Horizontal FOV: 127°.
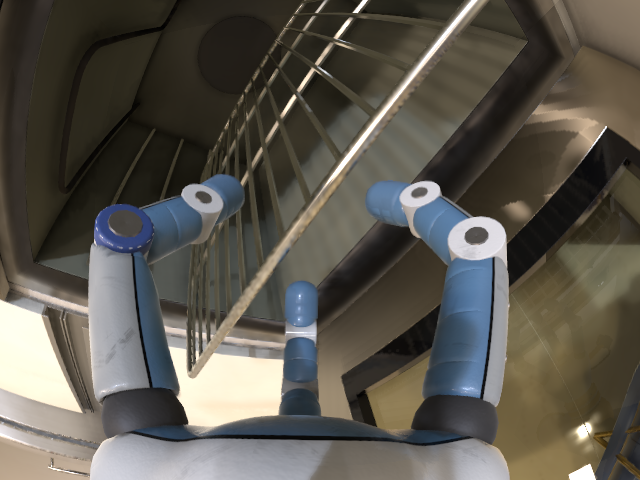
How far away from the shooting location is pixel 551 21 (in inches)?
6.22

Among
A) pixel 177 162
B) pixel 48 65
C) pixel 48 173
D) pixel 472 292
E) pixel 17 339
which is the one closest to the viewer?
pixel 472 292

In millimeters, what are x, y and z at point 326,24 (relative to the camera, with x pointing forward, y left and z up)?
(471, -13, 437)

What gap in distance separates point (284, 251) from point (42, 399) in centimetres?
89.7

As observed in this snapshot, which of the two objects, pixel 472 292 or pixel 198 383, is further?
pixel 198 383

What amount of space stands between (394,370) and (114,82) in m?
0.533

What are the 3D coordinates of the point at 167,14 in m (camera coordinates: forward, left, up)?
(0.358, 0.278, 0.411)

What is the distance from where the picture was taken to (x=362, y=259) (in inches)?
13.12

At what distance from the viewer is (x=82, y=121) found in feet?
0.807

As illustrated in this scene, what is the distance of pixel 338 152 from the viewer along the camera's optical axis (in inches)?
4.88

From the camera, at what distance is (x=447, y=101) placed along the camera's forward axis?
253 mm

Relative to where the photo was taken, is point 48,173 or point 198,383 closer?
point 48,173

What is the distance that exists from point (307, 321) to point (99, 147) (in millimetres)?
403

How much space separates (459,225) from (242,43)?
1.875 feet

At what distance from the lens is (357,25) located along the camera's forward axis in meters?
0.479

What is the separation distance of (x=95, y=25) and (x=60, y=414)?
3.202 feet

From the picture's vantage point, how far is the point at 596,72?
0.158 m

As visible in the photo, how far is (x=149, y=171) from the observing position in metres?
0.437

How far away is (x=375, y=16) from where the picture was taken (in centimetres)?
13.2

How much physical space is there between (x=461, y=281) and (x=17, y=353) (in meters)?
0.635

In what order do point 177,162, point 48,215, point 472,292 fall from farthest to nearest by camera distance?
1. point 177,162
2. point 48,215
3. point 472,292

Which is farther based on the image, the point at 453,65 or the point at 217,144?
the point at 217,144

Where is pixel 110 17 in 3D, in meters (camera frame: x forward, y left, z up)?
(0.174, 0.214, 0.227)
